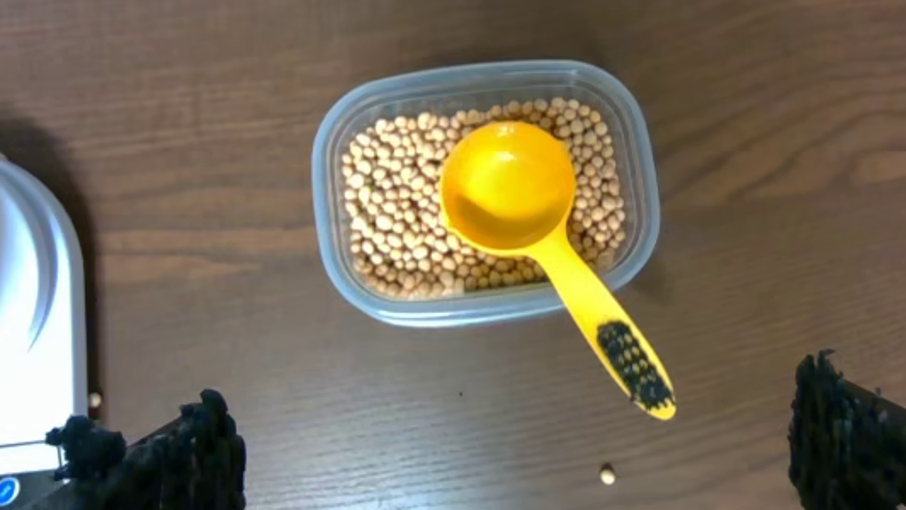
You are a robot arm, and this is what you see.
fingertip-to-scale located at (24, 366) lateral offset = Left 247 mm
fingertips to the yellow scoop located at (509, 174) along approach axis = 186 mm
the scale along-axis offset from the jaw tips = 157 mm
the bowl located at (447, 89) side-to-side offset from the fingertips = Left 26 mm
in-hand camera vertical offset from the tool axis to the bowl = Up 25 mm
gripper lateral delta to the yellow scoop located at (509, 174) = Right 4 mm
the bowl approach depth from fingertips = 201 mm
